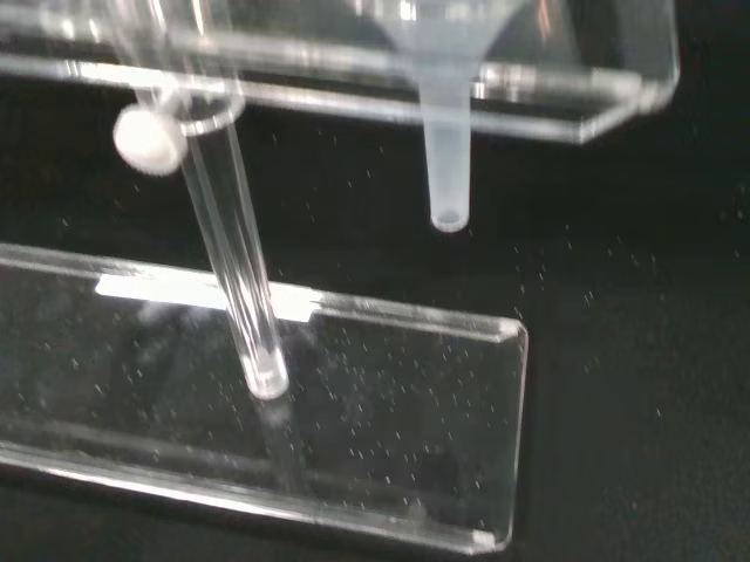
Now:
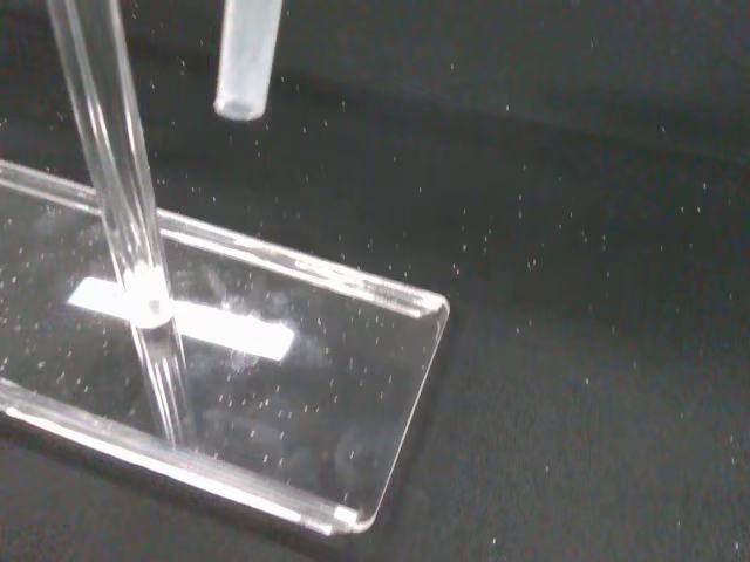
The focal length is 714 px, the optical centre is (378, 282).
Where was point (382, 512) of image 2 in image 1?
[514, 530]
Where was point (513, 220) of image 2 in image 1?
[564, 230]
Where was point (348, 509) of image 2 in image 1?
[485, 533]
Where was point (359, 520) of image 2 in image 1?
[497, 540]
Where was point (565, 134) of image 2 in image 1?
hidden
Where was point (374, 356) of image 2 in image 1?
[472, 388]
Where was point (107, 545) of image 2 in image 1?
out of view
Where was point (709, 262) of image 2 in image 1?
out of view
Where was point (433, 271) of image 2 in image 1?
[503, 294]
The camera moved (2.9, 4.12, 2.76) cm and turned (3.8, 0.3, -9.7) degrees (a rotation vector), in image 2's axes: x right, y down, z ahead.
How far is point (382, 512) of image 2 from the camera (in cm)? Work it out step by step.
Match in image 1: (514, 530)
Lens distortion: small
Without the rotation = (514, 530) rotated by (-3.8, -0.3, 9.7) degrees = (465, 604)
Shift in y = 604 - 512 = 92 px
Pixels from centre = 604 - 282 = 322 px
Depth = (focal length × move down - pixels from centre × move ahead) / shift = (714 × 4.12 - 322 × 2.76) / 92 = (2941.68 - 888.72) / 92 = 2052.96 / 92 = 22.3 cm
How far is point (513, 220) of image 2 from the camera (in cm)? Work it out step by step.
Match in image 1: (564, 230)
Lens distortion: small
Without the rotation = (564, 230) rotated by (-3.8, -0.3, 9.7) degrees = (562, 309)
Shift in y = 309 - 220 = 89 px
Pixels from centre = 309 - 282 = 27 px
Depth = (focal length × move down - pixels from centre × move ahead) / shift = (714 × 4.12 - 27 × 2.76) / 89 = (2941.68 - 74.52) / 89 = 2867.16 / 89 = 32.2 cm
